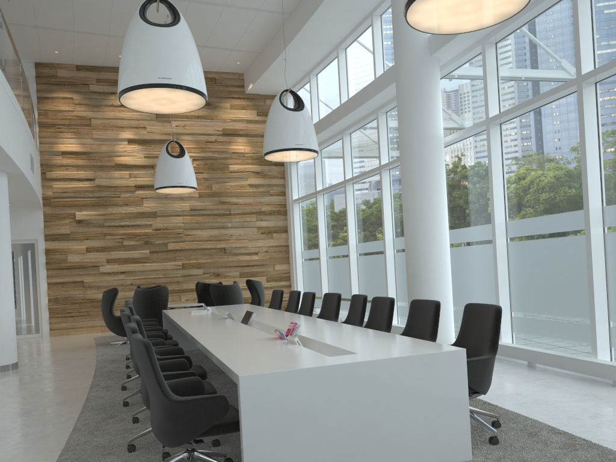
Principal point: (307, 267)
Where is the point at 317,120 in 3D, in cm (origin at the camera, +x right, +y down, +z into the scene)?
(24, -363, 1315)

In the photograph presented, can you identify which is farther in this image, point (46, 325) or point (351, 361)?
point (46, 325)

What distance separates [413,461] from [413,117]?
5625 millimetres

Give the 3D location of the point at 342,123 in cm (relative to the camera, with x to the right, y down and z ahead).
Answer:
(72, -301, 1106)

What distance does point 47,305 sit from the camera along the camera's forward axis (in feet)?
42.7

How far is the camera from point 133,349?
3171 millimetres

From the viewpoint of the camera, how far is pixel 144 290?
9.63 m

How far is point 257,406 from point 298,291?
213 inches

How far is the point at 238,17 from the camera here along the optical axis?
11269 mm

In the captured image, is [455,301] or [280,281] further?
[280,281]

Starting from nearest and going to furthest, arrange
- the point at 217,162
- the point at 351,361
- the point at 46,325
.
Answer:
1. the point at 351,361
2. the point at 46,325
3. the point at 217,162

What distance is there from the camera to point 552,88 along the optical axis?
20.6 feet

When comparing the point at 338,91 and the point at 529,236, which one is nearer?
the point at 529,236

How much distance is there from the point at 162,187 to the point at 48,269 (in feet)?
14.6

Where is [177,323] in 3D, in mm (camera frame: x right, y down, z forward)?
(-1604, 679, 6542)

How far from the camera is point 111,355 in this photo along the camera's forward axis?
911 cm

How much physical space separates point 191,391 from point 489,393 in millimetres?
3077

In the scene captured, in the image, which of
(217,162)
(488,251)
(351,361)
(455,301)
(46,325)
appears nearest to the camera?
(351,361)

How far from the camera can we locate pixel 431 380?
3389 millimetres

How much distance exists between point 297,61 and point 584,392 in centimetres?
994

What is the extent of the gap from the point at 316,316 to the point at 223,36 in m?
6.83

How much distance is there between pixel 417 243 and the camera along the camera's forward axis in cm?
775

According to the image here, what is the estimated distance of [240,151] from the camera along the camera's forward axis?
47.2ft
